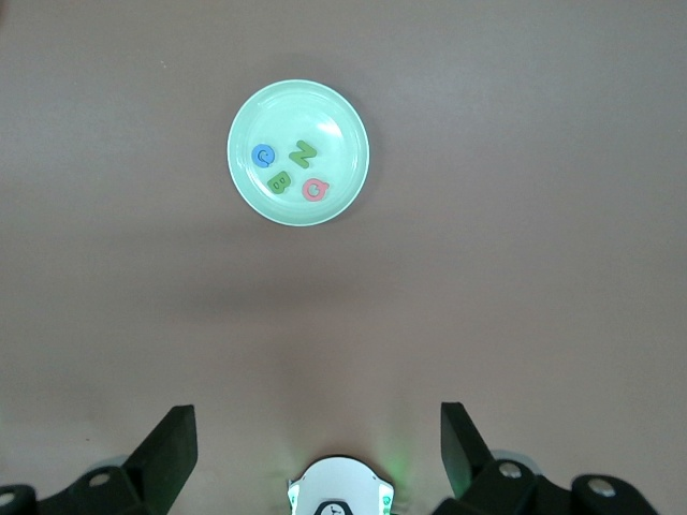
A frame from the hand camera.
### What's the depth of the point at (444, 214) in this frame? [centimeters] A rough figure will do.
About 61 cm from the camera.

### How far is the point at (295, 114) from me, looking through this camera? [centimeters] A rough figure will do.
Somewhere near 58 cm.

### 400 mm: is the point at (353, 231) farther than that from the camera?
Yes.

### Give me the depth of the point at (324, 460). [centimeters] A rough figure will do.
72 cm.

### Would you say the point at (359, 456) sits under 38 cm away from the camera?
No.

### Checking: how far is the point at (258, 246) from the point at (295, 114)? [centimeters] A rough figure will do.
It comes to 20 cm.

